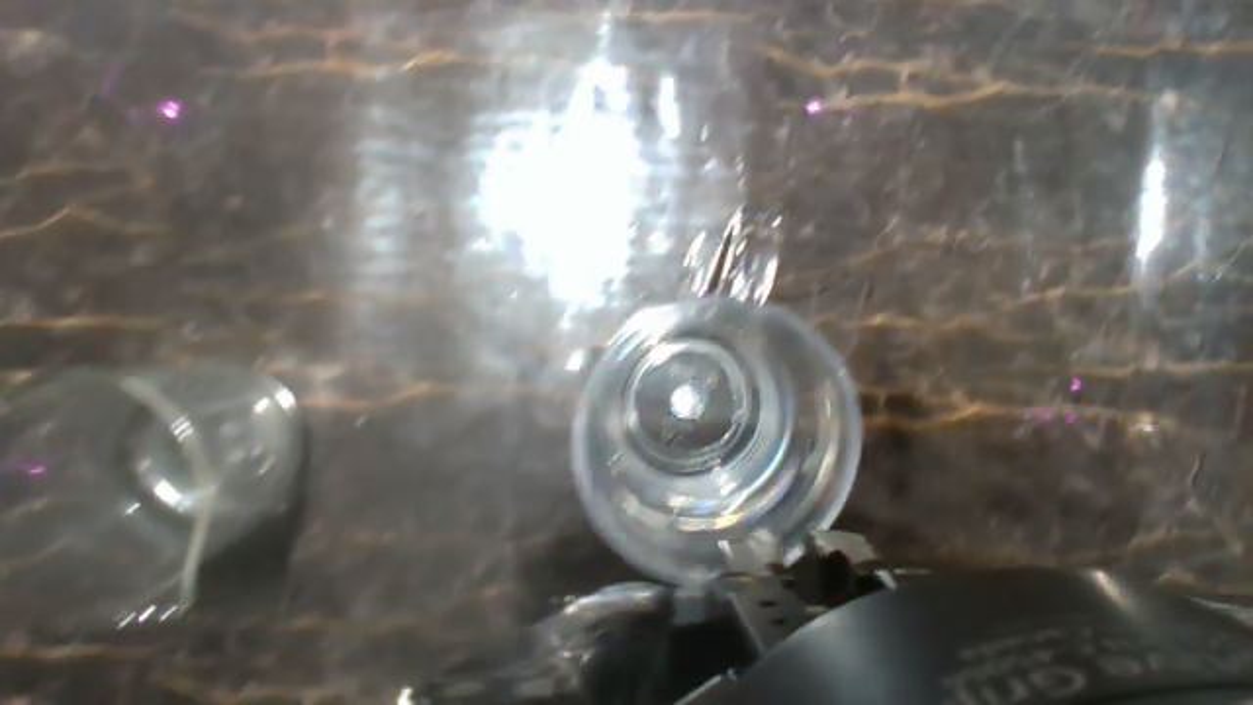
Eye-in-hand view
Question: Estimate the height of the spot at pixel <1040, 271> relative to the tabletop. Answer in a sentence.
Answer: Its height is 0.0 cm.

